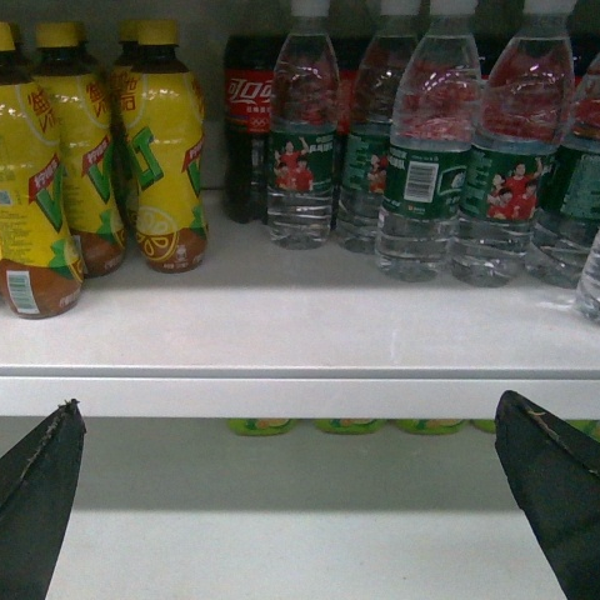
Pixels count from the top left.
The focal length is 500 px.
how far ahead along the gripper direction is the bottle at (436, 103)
About 33.2 centimeters
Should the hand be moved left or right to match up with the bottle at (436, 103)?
Right
